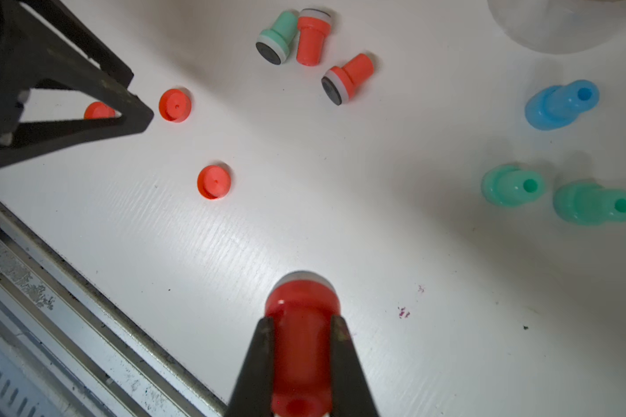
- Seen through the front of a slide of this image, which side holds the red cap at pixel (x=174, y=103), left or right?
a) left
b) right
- a
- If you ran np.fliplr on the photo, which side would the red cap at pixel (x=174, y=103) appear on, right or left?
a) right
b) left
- a
